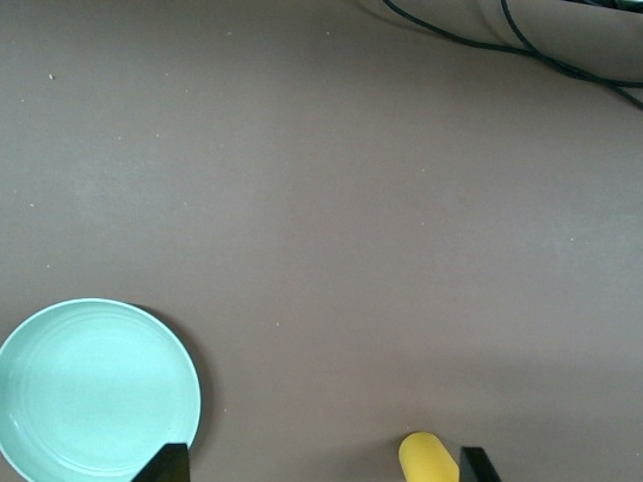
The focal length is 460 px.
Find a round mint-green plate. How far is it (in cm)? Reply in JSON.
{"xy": [94, 384], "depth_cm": 45.6}
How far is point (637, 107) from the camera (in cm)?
47.8
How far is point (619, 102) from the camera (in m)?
0.477
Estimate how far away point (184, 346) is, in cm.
46.5
